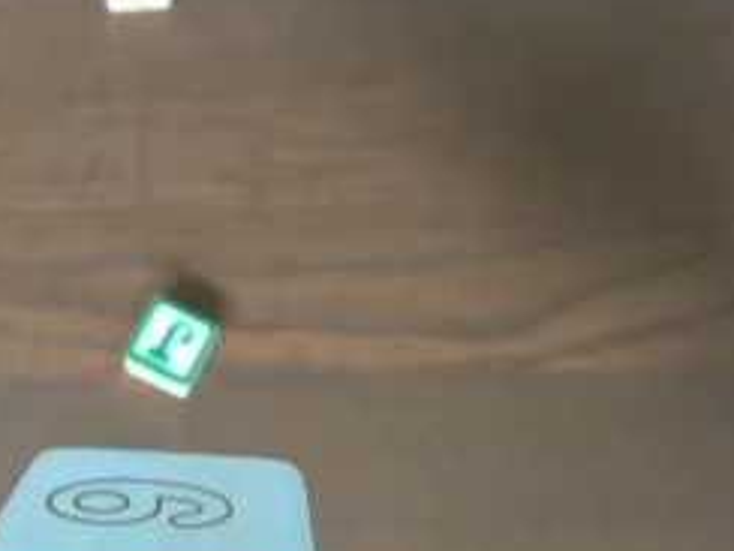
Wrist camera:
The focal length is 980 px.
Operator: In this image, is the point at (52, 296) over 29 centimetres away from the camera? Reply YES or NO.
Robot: YES.
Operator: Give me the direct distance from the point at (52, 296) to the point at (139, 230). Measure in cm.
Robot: 4.9 centimetres.
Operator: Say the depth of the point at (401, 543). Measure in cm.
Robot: 42.1 centimetres.
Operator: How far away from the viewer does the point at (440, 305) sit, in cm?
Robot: 45.0 centimetres.
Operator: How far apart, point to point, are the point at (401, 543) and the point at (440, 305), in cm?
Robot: 10.5 centimetres.
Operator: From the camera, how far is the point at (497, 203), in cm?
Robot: 46.8 centimetres.
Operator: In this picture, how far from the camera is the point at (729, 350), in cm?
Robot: 47.3 centimetres.
